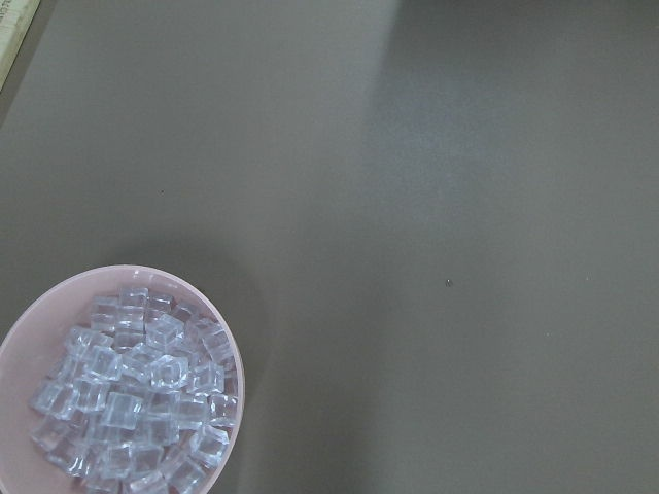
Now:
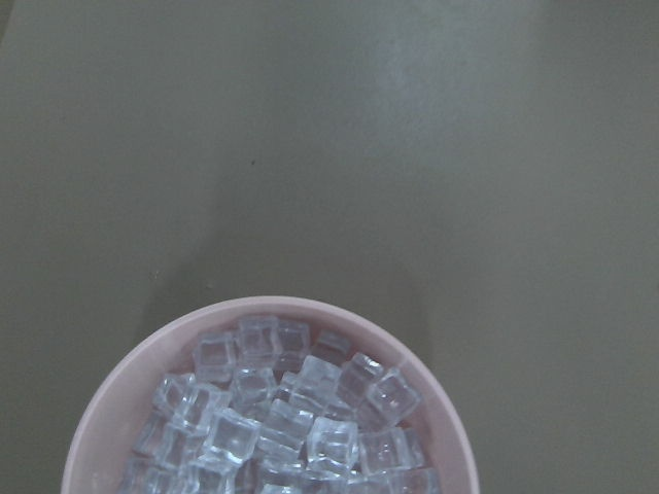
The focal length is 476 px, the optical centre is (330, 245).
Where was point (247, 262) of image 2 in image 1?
[152, 262]
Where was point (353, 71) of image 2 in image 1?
[238, 133]
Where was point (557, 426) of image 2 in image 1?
[361, 388]
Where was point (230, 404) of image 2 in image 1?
[111, 345]
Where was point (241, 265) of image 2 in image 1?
[147, 263]
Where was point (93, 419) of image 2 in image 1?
[14, 339]
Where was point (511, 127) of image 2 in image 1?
[344, 171]
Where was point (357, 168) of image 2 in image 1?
[234, 198]
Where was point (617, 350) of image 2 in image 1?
[410, 332]
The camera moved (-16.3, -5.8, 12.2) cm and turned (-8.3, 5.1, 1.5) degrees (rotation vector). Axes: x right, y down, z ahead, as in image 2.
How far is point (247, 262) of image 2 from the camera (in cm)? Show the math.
In image 1: (152, 262)
Lens distortion: small
With the camera's turn undone = (152, 262) rotated by (8.3, -5.1, -1.5) degrees = (100, 198)
Shift in x = 100 - 247 = -147 px
Pixels from centre = 100 - 330 = -230 px
Depth = (focal length × move right - pixels from centre × move ahead) / shift = (476 × (-16.3) - (-230) × 12.2) / (-147) = (-7758.8 - (-2806)) / (-147) = -4952.8 / (-147) = 33.7 cm
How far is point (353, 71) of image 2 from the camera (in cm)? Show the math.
In image 1: (238, 133)
Lens distortion: small
With the camera's turn undone = (238, 133) rotated by (8.3, -5.1, -1.5) degrees = (184, 57)
Shift in x = 184 - 353 = -169 px
Pixels from centre = 184 - 330 = -146 px
Depth = (focal length × move right - pixels from centre × move ahead) / shift = (476 × (-16.3) - (-146) × 12.2) / (-169) = (-7758.8 - (-1781.2)) / (-169) = -5977.6 / (-169) = 35.4 cm
